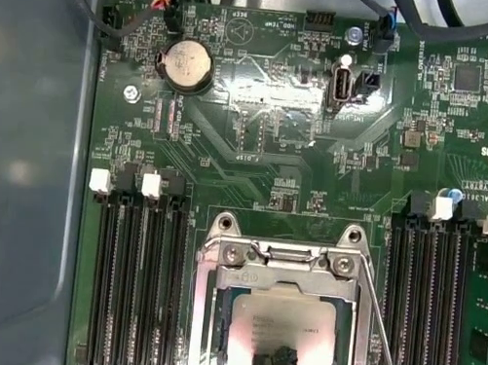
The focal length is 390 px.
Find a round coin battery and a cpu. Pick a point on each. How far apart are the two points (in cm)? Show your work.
Round coin battery: pixel (185, 65), depth ≈ 16.5 cm
Cpu: pixel (276, 321), depth ≈ 16.0 cm
Offset across the image ≈ 11.5 cm
Depth offset = 16.5 − 16.0 = 0.5 cm
Total distance = √(offset across the image² + depth offset²) = √(11.5² + 0.5²) = 11.5 cm
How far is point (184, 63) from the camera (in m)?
0.165
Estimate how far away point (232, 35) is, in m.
0.171
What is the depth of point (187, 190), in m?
0.170
